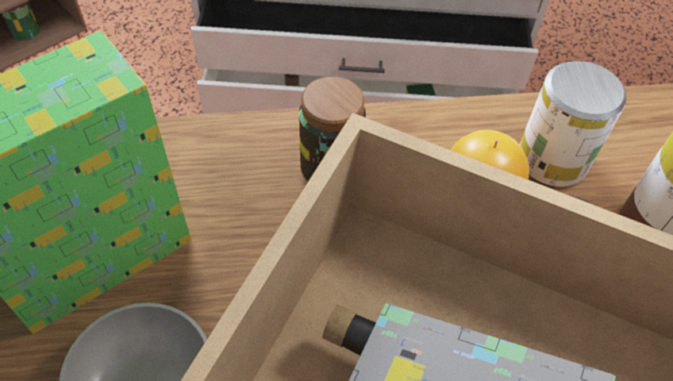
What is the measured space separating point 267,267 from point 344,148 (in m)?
0.125

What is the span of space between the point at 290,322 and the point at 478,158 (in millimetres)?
225

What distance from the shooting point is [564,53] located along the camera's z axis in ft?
6.269

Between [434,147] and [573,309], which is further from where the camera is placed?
[573,309]

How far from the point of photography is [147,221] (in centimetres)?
56.6

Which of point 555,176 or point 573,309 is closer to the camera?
point 573,309

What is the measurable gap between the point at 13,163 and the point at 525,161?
1.411 feet

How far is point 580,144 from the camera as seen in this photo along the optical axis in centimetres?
61.8

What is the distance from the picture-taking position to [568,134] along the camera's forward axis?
2.008ft

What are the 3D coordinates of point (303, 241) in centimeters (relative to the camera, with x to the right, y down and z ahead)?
(-2.6, 4.1, 53.0)

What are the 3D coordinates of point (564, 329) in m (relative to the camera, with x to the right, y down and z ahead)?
(0.201, 0.122, 0.586)

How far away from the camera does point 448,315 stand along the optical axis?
59.0cm

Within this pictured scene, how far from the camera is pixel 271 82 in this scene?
70.41 inches

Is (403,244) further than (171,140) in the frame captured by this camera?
No

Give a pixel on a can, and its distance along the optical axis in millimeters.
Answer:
(571, 122), 600 millimeters

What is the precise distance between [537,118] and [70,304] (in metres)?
0.458

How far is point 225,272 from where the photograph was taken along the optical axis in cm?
61.2

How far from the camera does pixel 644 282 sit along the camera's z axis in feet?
1.777
